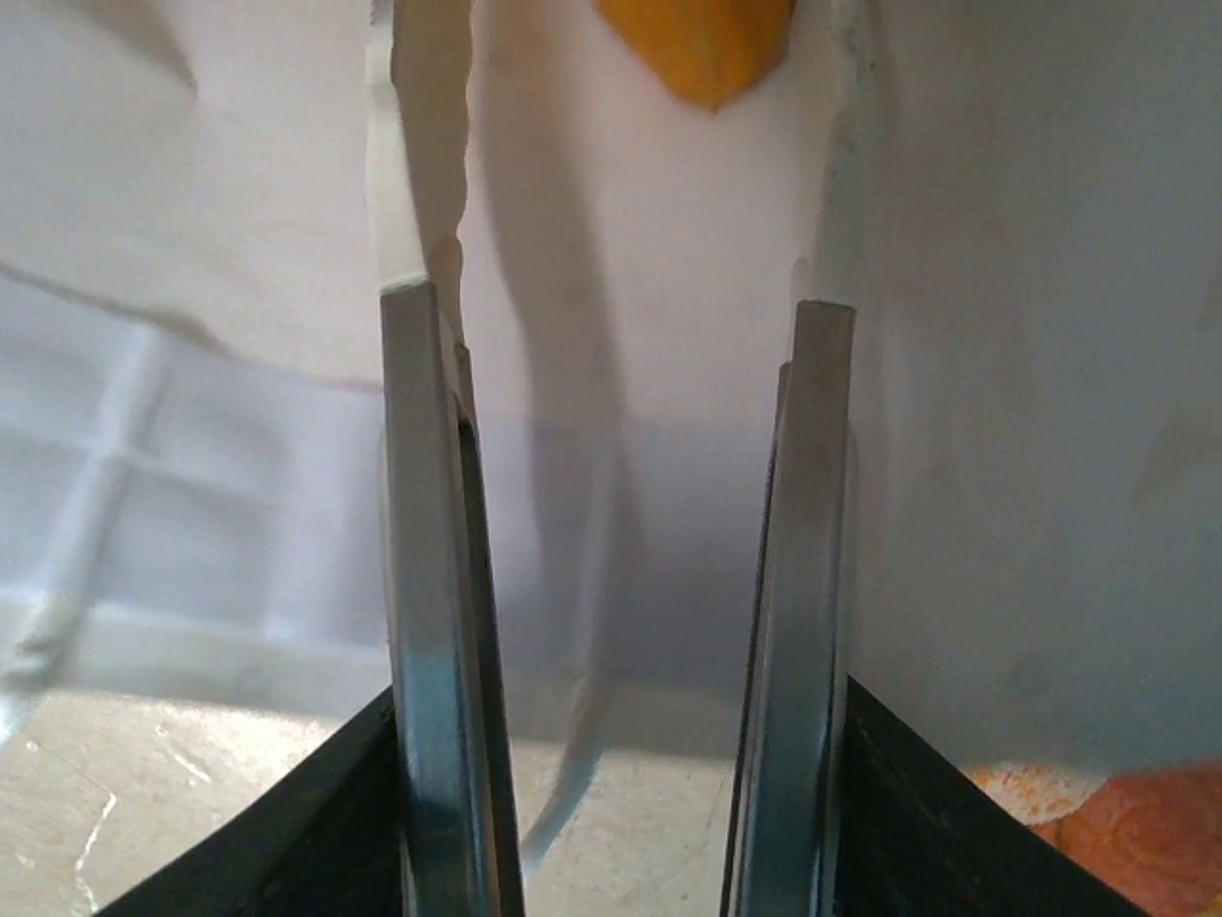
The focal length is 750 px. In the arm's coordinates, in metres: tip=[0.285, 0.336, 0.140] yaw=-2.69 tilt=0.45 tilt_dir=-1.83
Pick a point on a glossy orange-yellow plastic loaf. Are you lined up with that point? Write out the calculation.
Glossy orange-yellow plastic loaf: at (697, 42)
Spot straight below the gripper: (490, 505)
Offset right in the image ≈ 0.058 m
Offset up in the image ≈ 0.125 m
Image right, in the arm's axes = (cos(yaw), sin(yaw)) = (cos(-2.69), sin(-2.69)) = (-0.900, -0.436)
Image up, in the arm's axes = (-sin(yaw), cos(yaw)) = (0.436, -0.900)
Move = offset right × image right + offset up × image up = 0.058 × (-0.900, -0.436) + 0.125 × (0.436, -0.900) = (0.002, -0.138) m
Target = tip + move = (0.285, 0.336) + (0.002, -0.138) = (0.287, 0.198) m
Distance to move = √(0.002² + (-0.138)²) = 0.138 m
Lined up (within 0.02 m)? 0.138 ≥ 0.02, so no
